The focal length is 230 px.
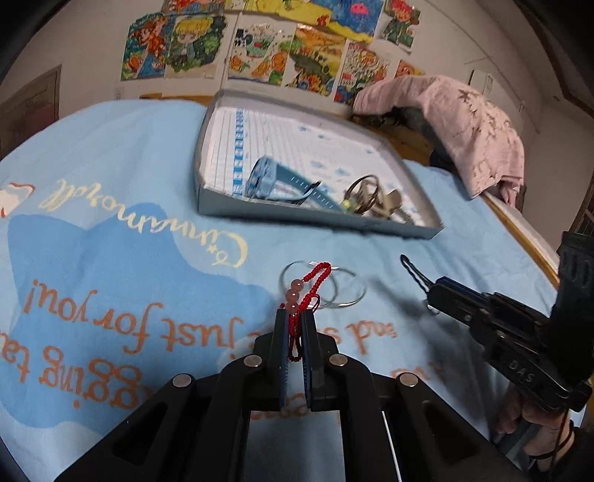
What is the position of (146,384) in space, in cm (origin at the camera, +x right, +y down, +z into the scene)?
(-7.0, 6.0, 8.0)

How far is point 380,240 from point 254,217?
0.501 ft

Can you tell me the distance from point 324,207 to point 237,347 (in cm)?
17.2

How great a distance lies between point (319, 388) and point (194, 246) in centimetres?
13.8

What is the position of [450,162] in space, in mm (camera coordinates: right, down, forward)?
(472, -289, 527)

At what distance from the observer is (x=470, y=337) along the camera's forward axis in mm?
172

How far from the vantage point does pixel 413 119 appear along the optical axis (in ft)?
2.100

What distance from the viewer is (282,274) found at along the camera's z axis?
0.178 meters

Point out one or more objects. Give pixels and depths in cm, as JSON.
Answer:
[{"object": "bed", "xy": [111, 208], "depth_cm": 13.6}]

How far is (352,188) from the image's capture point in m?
0.282

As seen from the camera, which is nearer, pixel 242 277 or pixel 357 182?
pixel 242 277

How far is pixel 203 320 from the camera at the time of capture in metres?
0.124

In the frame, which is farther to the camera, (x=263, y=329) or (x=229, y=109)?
(x=229, y=109)

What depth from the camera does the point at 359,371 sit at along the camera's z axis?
7.2cm

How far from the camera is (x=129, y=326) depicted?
9.6 centimetres

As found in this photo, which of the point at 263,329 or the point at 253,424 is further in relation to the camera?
the point at 263,329

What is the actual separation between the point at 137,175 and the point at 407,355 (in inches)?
10.92

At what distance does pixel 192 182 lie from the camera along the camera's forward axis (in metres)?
0.203
